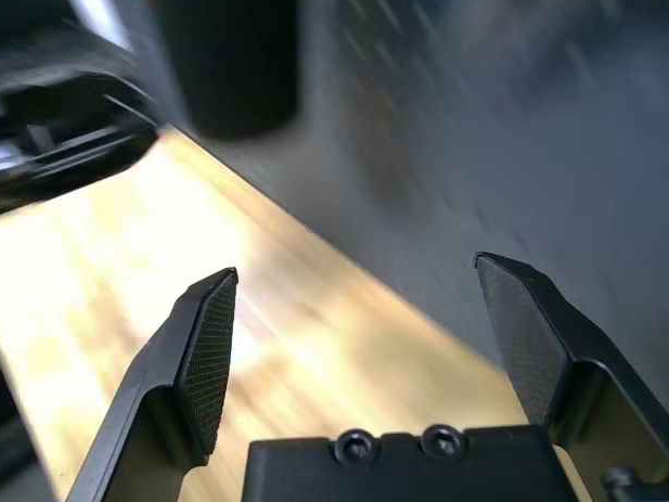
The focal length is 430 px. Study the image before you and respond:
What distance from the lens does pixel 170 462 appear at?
0.085 meters

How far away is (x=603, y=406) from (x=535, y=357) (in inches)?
0.70

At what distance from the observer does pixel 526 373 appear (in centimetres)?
9.9

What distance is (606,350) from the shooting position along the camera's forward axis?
8.0 centimetres

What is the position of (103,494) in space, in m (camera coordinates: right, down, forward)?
(-0.034, 0.036, 0.062)

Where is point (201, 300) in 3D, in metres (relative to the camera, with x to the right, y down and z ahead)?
(-0.032, 0.012, 0.101)

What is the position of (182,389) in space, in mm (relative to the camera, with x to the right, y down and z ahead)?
(-29, 26, 81)

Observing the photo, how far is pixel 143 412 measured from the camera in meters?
0.076

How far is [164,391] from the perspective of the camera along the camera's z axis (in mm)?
80

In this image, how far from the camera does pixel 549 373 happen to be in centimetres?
8.7

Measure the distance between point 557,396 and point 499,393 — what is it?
256 mm

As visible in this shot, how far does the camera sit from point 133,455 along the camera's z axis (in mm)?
71

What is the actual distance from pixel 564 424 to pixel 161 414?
0.081 meters

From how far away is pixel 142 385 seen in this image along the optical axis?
7.9cm

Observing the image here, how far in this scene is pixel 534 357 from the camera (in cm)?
9.5
